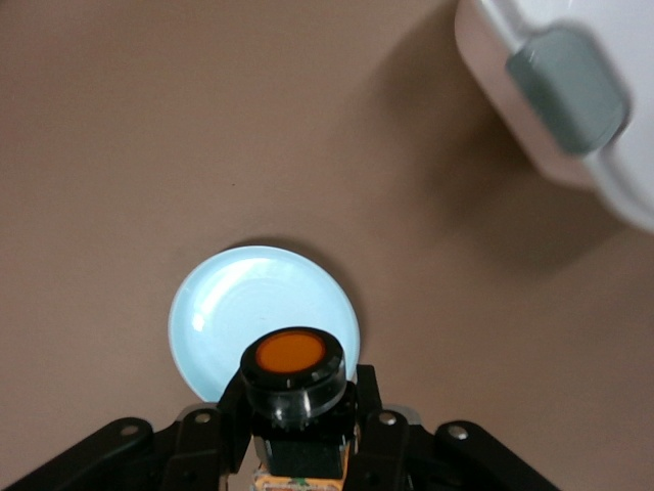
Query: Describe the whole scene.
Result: A black gripper with a round orange-topped part reaches in from the bottom, in front of a round, light blue dish. A pink and white container with a grey clip is partly visible at the top right. Both rest on a plain brownish surface, with soft shadows around them.
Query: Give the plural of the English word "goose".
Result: Geese
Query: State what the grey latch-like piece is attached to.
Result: The grey piece is on the side of the pink and white container.
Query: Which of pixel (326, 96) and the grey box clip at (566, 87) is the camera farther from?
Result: Pixel (326, 96) is the more distant one.
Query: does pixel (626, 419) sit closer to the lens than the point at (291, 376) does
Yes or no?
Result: No.
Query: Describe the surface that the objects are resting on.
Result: They are on a plain, smooth-looking brownish surface.
